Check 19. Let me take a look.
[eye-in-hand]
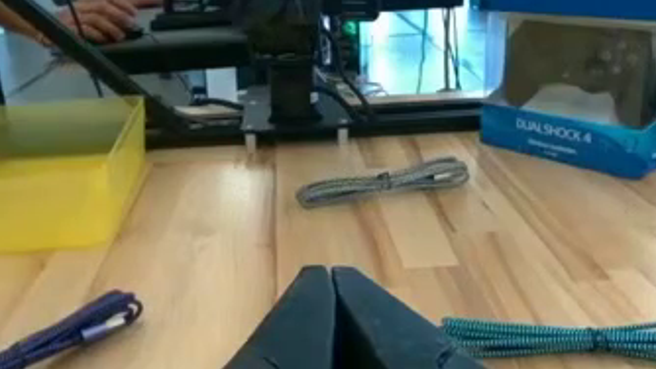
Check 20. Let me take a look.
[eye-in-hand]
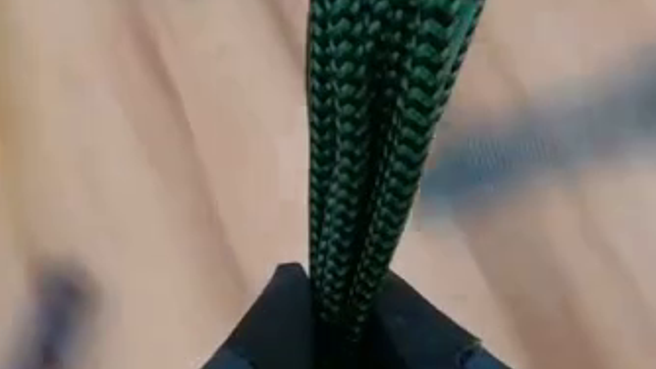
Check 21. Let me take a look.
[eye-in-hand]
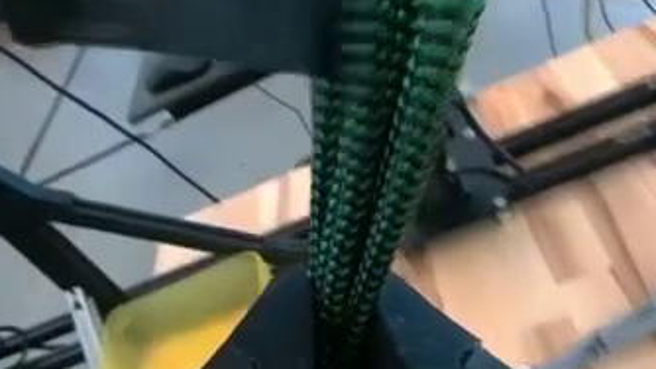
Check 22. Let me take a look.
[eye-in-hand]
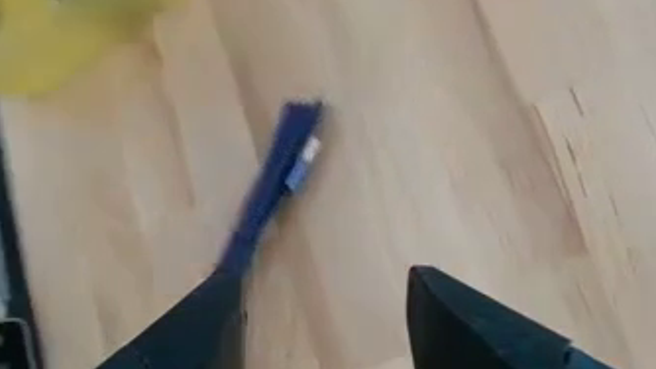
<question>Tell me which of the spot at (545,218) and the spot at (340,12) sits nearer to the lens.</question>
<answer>The spot at (545,218) is nearer.</answer>
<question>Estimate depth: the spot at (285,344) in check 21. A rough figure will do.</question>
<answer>The camera is 7 cm from the spot at (285,344) in check 21.</answer>
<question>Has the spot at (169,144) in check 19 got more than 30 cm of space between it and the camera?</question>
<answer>Yes</answer>
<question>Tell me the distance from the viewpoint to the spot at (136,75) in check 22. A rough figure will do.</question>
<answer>Roughly 40 cm from the viewpoint.</answer>
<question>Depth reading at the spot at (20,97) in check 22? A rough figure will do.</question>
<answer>Looks like 44 cm.</answer>
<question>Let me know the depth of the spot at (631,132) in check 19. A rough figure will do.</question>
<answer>Approximately 61 cm.</answer>
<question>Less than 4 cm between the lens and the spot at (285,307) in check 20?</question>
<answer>No</answer>
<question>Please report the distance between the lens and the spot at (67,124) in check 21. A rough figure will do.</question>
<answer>It's about 355 cm away.</answer>
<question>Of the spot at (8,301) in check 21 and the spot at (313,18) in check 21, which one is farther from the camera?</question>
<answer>That would be the spot at (8,301) in check 21.</answer>
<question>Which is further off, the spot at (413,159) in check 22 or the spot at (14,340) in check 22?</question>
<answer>It's the spot at (14,340) in check 22.</answer>
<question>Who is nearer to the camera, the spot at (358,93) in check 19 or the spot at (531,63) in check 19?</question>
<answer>That would be the spot at (531,63) in check 19.</answer>
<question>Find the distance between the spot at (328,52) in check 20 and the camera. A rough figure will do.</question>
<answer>Roughly 8 cm from the viewpoint.</answer>
